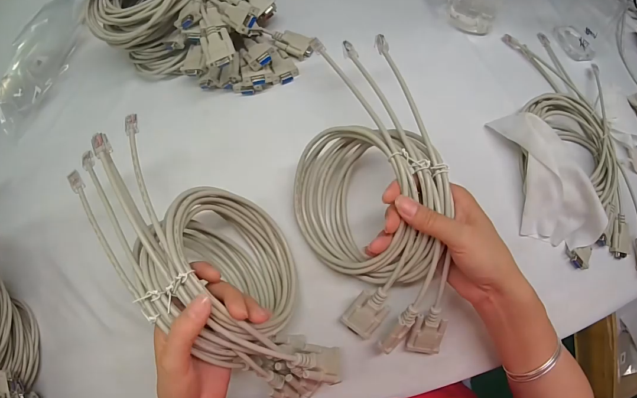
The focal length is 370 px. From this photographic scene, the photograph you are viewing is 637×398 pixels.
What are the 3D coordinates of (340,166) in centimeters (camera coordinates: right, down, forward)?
(2.2, -3.2, 36.1)

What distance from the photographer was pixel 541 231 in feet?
1.17

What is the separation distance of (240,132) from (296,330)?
23.1cm

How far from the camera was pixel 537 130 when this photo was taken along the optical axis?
1.158 feet

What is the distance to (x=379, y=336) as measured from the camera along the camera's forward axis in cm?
33.5

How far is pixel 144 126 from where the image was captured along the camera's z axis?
1.416ft

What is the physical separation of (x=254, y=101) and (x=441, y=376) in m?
0.37

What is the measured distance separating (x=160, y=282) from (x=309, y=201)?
0.562ft

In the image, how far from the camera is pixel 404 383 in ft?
1.07

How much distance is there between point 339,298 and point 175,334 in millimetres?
174

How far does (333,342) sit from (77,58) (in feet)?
1.84

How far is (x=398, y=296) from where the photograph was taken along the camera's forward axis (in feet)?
1.13

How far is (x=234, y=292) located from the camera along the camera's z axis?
9.98 inches

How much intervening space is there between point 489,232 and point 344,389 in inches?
8.13

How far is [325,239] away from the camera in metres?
0.36

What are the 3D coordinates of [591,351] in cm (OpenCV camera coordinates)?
(89.0, 41.9, 83.4)

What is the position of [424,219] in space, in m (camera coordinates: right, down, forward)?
(0.084, 0.014, 0.279)

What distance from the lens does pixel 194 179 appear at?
40.9cm
